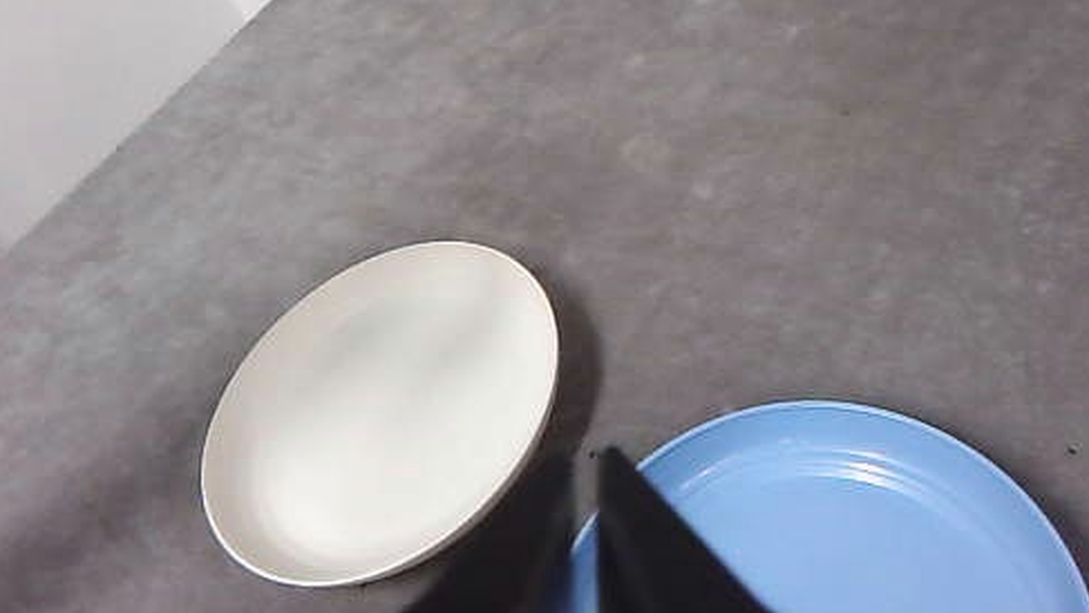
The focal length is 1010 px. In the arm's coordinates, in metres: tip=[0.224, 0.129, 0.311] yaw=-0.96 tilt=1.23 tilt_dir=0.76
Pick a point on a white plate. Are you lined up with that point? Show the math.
White plate: pixel (387, 408)
Where the gripper would land if lowered vertically: below the image
Error right in the image ≈ -0.218 m
Error up in the image ≈ 0.262 m
Image right, in the arm's axes = (cos(yaw), sin(yaw)) = (cos(-0.96), sin(-0.96)) = (0.574, -0.819)
Image up, in the arm's axes = (-sin(yaw), cos(yaw)) = (0.819, 0.574)
Move = error right × image right + error up × image up = -0.218 × (0.574, -0.819) + 0.262 × (0.819, 0.574) = (0.089, 0.329) m
Target = tip + move = (0.224, 0.129) + (0.089, 0.329) = (0.313, 0.458) m
Distance to move = √(0.089² + 0.329²) = 0.341 m
Lined up (within 0.02 m)? 0.341 ≥ 0.02, so no
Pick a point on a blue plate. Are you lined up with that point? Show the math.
Blue plate: pixel (877, 582)
Where the gripper would land if lowered vertically: below the image
Error right in the image ≈ 0.009 m
Error up in the image ≈ 0.126 m
Image right, in the arm's axes = (cos(yaw), sin(yaw)) = (cos(-0.96), sin(-0.96)) = (0.574, -0.819)
Image up, in the arm's axes = (-sin(yaw), cos(yaw)) = (0.819, 0.574)
Move = error right × image right + error up × image up = 0.009 × (0.574, -0.819) + 0.126 × (0.819, 0.574) = (0.108, 0.065) m
Target = tip + move = (0.224, 0.129) + (0.108, 0.065) = (0.332, 0.194) m
Distance to move = √(0.108² + 0.065²) = 0.126 m
Lined up (within 0.02 m)? 0.126 ≥ 0.02, so no
